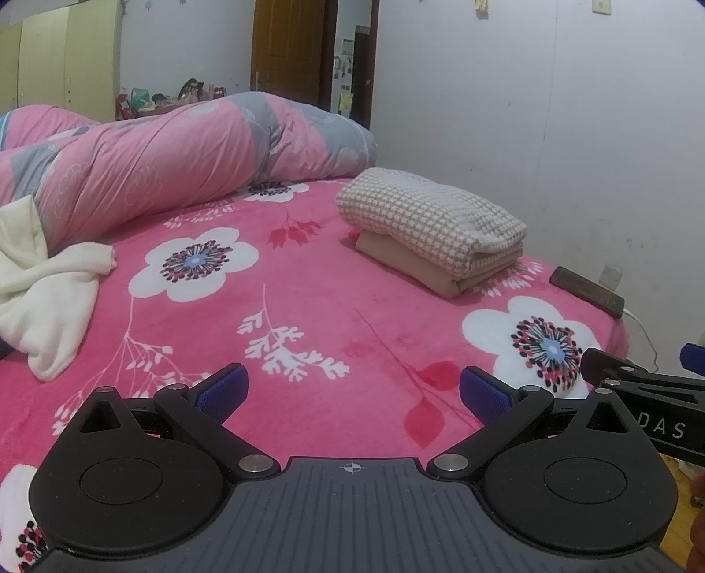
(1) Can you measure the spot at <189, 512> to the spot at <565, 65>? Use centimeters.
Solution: 154.1
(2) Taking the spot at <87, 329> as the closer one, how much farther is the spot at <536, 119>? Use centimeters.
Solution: 72.5
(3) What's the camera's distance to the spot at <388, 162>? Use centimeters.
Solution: 195.6
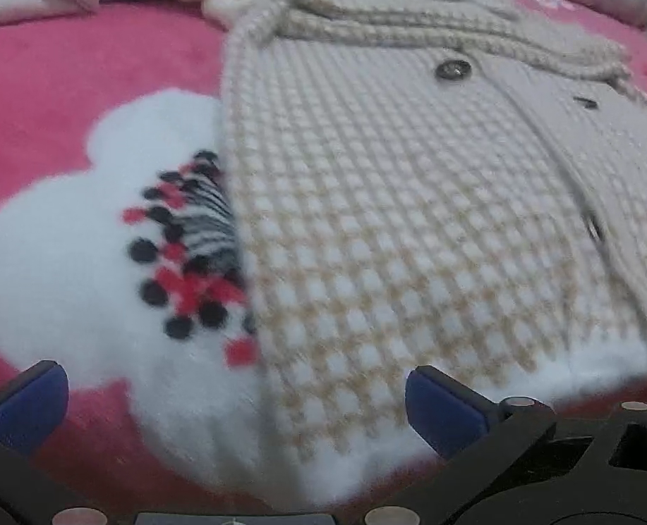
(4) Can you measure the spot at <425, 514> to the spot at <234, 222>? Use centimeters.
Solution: 15.8
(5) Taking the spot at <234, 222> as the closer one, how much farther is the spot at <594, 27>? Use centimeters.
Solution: 57.7
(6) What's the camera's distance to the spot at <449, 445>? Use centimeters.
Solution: 11.8
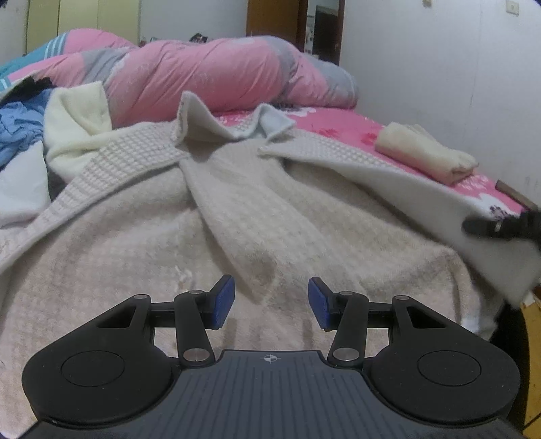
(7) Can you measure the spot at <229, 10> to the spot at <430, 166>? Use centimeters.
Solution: 227.9
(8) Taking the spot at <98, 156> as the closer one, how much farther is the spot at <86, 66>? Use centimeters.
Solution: 11.8
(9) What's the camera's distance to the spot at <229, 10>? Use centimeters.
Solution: 167.7
